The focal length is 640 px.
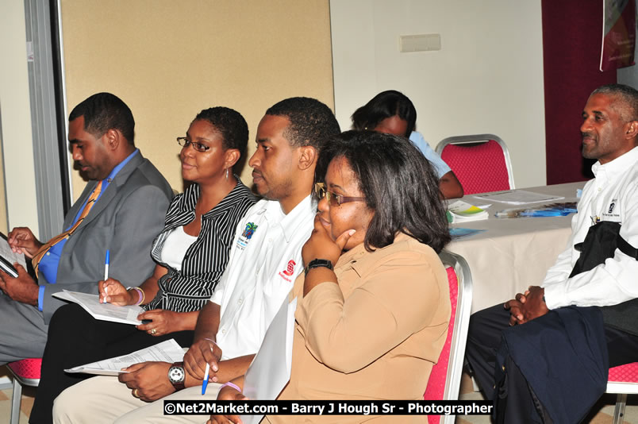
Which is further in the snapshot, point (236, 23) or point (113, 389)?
point (236, 23)

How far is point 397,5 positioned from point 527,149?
1.59 meters

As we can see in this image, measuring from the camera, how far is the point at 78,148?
285cm

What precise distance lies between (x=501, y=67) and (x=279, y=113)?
3.47m

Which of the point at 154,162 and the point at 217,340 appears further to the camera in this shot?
the point at 154,162

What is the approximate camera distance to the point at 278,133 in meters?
2.08

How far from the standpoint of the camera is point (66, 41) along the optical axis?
409cm

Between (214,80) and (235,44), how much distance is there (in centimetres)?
29

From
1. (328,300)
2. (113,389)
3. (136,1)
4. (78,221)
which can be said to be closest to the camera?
(328,300)

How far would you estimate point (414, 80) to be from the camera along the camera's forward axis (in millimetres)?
4918

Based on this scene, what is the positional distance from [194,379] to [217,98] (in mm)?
2899

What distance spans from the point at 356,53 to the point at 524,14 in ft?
4.82

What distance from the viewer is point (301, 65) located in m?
4.61

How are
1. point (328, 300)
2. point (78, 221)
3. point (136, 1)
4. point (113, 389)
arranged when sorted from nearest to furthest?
point (328, 300) → point (113, 389) → point (78, 221) → point (136, 1)

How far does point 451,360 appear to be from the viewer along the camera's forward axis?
1525mm

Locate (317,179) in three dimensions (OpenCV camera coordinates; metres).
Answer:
(0.00, -0.10, 1.92)

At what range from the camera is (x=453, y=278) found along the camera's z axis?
164 cm

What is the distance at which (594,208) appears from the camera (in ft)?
8.16

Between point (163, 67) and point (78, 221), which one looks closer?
point (78, 221)

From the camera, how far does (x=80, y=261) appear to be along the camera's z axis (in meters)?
2.60

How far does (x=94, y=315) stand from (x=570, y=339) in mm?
1539

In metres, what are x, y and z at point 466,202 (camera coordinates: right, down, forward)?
(0.80, -0.05, 3.44)

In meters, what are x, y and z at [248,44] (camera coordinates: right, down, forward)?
(-0.50, -1.18, 4.48)
